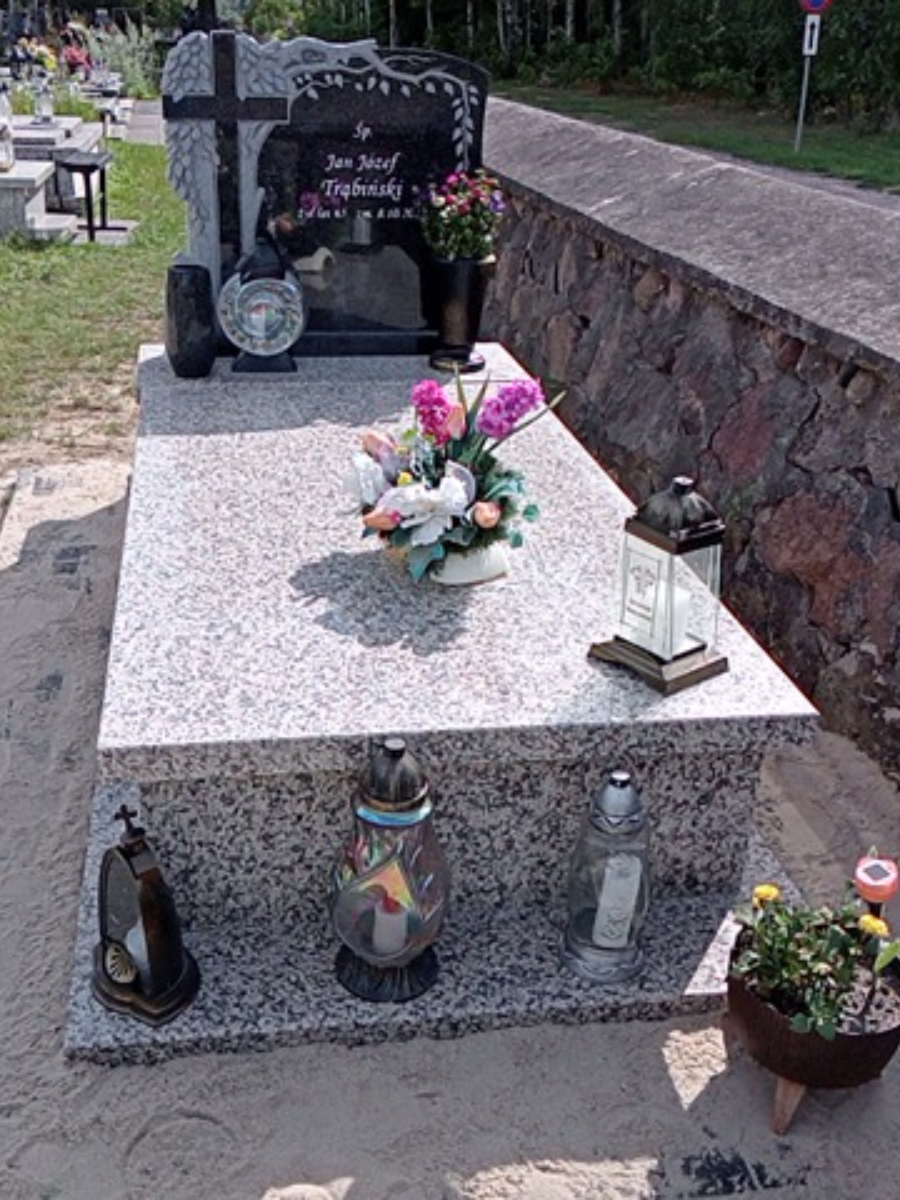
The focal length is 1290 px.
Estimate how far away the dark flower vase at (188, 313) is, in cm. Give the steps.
Endpoints: (186, 262), (194, 379)
Actual size ≈ 28.3 cm
Size in pixels = √((194 − 186)² + (379 − 262)²) = 117 px
Depth = focal length × actual size ÷ size in pixels = 1290 × 28.3 ÷ 117 = 312.0 cm
